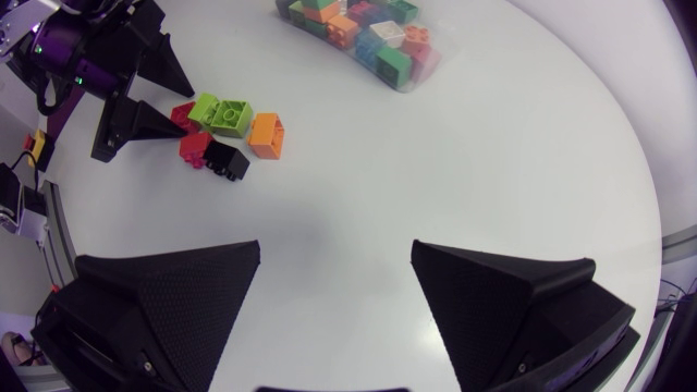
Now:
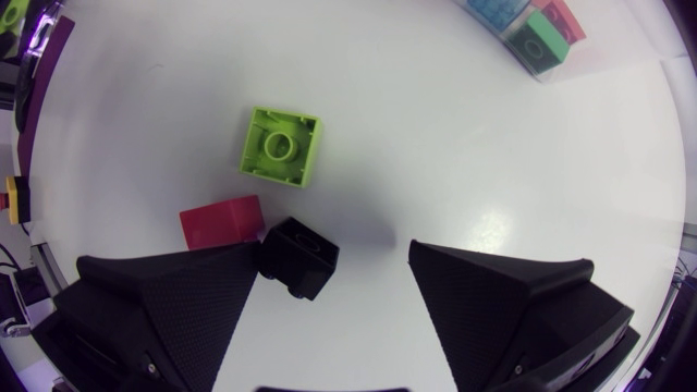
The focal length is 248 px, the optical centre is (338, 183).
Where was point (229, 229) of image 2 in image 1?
[200, 141]
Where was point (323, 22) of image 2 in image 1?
[273, 69]
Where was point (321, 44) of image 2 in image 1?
[269, 79]
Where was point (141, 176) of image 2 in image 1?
hidden
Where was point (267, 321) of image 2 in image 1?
[201, 219]
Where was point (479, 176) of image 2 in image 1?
[339, 141]
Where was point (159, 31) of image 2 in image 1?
[191, 62]
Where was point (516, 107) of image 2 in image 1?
[374, 107]
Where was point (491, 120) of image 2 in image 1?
[352, 113]
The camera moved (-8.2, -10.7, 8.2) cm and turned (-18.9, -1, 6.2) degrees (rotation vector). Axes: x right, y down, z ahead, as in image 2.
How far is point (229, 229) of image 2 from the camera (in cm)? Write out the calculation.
Same point in image 1: (200, 141)
Lens distortion: too large to triangulate
Depth by eye ≈ 9.8 cm
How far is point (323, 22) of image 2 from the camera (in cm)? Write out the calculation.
Same point in image 1: (273, 69)
Lens distortion: too large to triangulate
Depth by eye ≈ 12.4 cm
